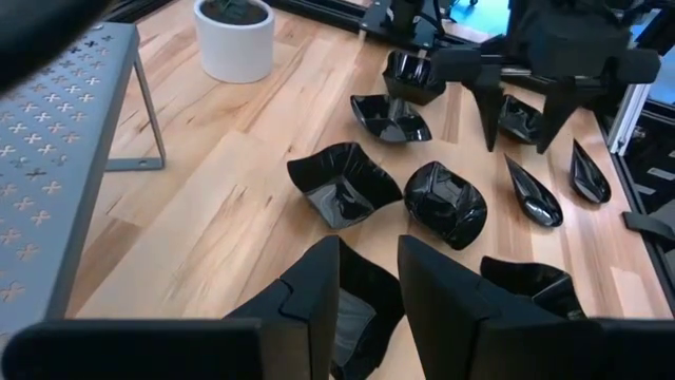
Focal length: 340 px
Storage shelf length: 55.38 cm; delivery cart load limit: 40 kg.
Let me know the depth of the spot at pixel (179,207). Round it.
31 cm

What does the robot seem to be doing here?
Picking up or sorting small dishes

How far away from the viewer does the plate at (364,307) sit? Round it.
26 cm

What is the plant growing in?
A white pot

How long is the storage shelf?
55.38 cm

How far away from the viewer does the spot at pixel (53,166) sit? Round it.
15 cm

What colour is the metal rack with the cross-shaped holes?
Grey

